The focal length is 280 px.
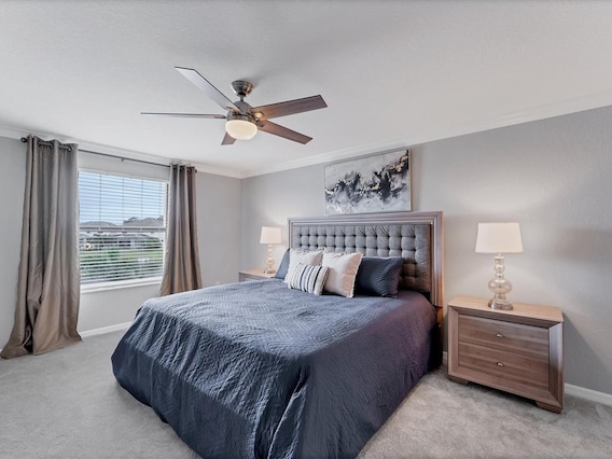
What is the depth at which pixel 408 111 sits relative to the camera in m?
2.47

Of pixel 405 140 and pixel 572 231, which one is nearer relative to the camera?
pixel 572 231

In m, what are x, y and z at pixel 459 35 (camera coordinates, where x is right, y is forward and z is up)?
(0.83, 1.50, 1.05)

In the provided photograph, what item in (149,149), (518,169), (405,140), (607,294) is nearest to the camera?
(607,294)

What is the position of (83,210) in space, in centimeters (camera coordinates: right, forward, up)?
(-277, 363, 24)

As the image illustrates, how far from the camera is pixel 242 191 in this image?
5.20 meters

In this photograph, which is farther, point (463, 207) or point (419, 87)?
point (463, 207)

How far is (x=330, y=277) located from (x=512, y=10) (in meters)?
2.24

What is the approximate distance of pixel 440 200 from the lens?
289cm

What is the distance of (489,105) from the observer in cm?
231

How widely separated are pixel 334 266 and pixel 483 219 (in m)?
1.49

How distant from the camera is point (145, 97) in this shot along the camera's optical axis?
2.28m

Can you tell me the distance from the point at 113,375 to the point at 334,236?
2640mm

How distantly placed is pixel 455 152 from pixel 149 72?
270cm

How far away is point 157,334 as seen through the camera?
2.15 m

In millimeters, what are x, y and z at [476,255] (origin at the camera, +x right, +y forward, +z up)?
(1643, 2646, -253)

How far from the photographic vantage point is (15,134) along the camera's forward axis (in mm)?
3115

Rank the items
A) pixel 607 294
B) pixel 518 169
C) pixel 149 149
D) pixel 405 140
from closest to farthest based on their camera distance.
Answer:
1. pixel 607 294
2. pixel 518 169
3. pixel 405 140
4. pixel 149 149

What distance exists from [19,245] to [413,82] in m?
4.19

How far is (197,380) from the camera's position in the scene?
1.70 metres

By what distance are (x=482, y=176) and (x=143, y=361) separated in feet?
10.8

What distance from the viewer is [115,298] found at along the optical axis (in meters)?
3.85

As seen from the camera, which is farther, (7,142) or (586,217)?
(7,142)
